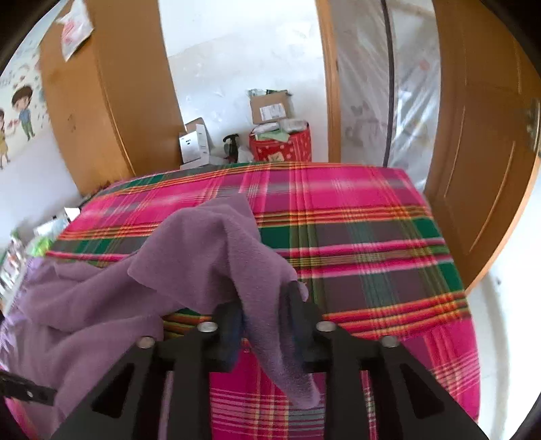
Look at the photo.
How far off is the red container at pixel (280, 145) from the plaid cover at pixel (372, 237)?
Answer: It's about 85 centimetres.
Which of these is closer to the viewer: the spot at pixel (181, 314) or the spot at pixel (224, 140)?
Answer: The spot at pixel (181, 314) is closer to the camera.
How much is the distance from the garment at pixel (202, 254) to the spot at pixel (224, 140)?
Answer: I get 122 centimetres.
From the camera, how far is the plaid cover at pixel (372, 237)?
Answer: That's 22 centimetres.
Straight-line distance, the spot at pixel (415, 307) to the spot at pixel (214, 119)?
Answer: Approximately 140 centimetres.
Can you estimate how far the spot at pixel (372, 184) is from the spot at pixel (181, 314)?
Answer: Best guess: 31 centimetres.
